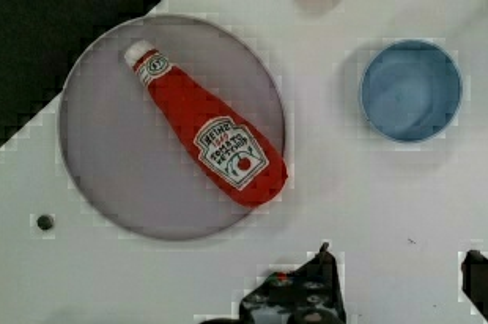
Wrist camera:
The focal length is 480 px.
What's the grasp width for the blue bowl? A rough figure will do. about 0.11 meters
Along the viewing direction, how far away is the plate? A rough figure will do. about 0.55 meters
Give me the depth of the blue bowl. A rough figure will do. about 0.55 meters
